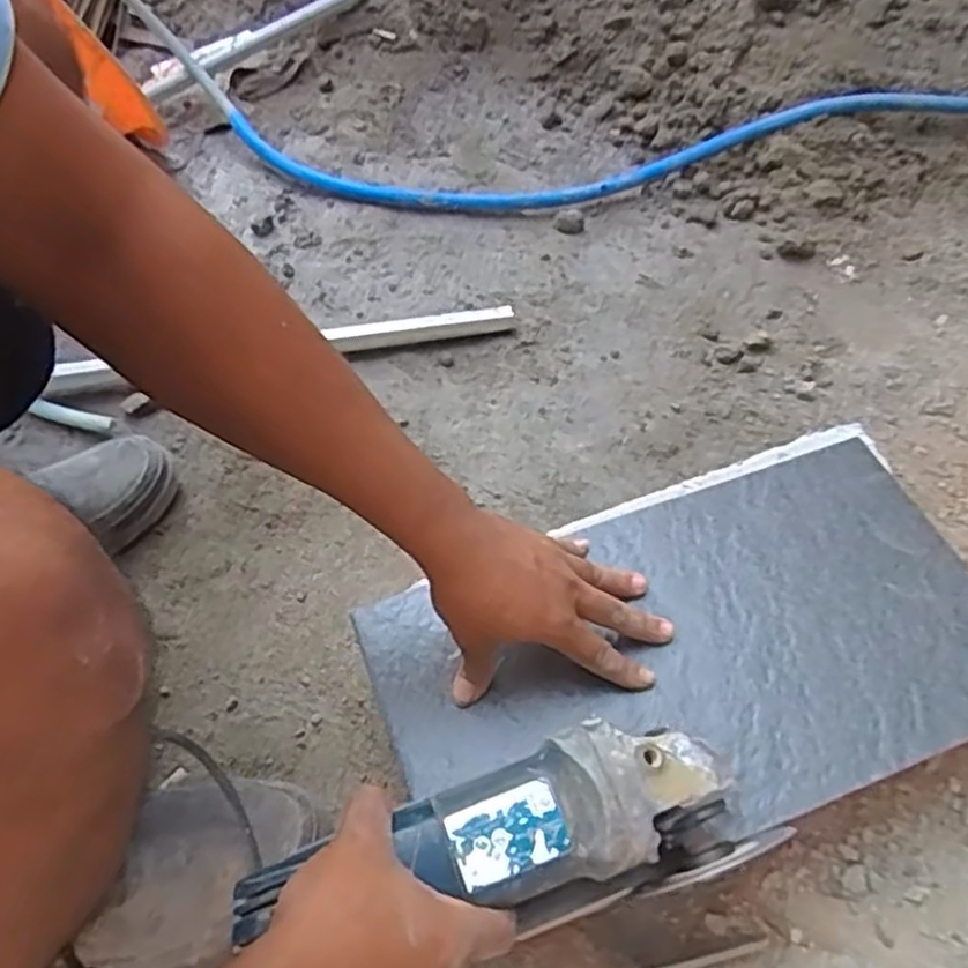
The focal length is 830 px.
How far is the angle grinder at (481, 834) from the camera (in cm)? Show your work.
Opposite edges: (233, 933), (728, 774)
Real size ≈ 27.3 cm
Size in the image = √((728 − 233)² + (933 − 774)²) = 520 px
Distance = focal length × real size / size in the image = 830 × 27.3 / 520 = 43.6 cm
